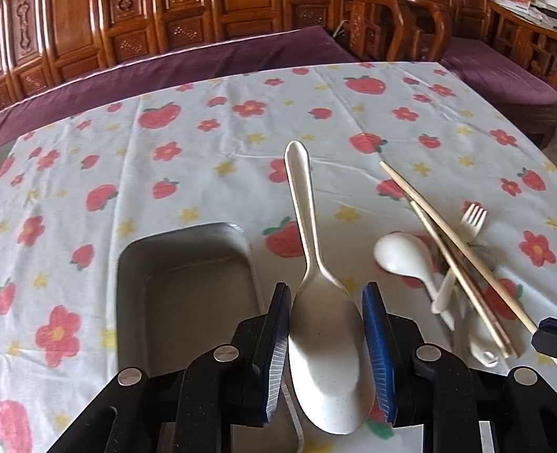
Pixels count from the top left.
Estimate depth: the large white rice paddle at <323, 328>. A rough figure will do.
11 centimeters
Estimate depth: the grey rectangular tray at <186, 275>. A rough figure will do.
31 centimeters
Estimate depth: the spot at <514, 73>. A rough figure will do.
83 centimeters
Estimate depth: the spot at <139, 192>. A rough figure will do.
39 centimeters
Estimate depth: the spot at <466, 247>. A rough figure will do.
30 centimeters
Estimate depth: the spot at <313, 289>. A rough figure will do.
12 centimeters
